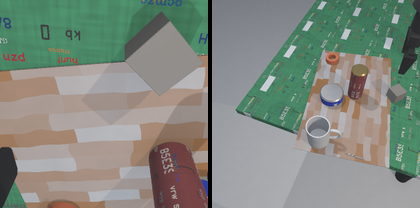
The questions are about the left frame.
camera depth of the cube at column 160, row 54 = 16.5 centimeters.
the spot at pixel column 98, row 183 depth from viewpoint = 31.3 centimeters.
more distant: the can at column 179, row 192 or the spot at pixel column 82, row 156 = The spot at pixel column 82, row 156.
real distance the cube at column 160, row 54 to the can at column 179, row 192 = 12.7 centimeters.
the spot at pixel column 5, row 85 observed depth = 24.1 centimeters.
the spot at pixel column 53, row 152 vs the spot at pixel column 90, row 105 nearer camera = The spot at pixel column 90, row 105.
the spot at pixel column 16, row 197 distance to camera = 34.7 centimeters.
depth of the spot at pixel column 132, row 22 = 19.7 centimeters.
